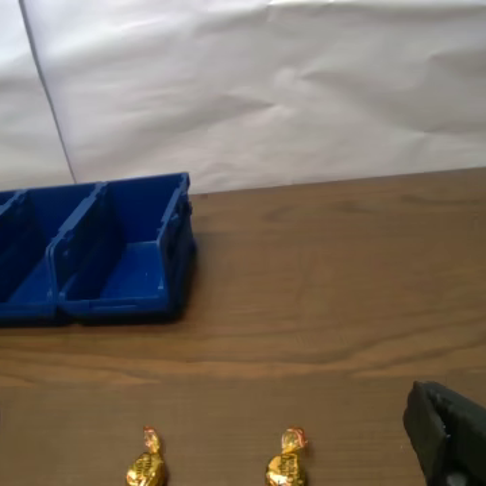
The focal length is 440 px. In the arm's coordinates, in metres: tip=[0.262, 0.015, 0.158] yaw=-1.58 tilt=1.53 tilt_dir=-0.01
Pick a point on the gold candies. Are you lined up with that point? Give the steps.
Gold candies: pixel (147, 463)
Going straight down, the gripper lands: below the picture
Error right in the picture ≈ -0.061 m
Error up in the picture ≈ 0.088 m
Picture right, in the arm's axes = (cos(yaw), sin(yaw)) = (cos(-1.58), sin(-1.58)) = (-0.009, -1.000)
Picture up, in the arm's axes = (-sin(yaw), cos(yaw)) = (1.000, -0.009)
Move = error right · picture right + error up · picture up = -0.061 · (-0.009, -1.000) + 0.088 · (1.000, -0.009) = (0.089, 0.060) m
Goal = tip + move = (0.262, 0.015) + (0.089, 0.060) = (0.351, 0.075) m
Distance to move = √(0.089² + 0.060²) = 0.107 m
Lined up (within 0.02 m)? 0.107 ≥ 0.02, so no
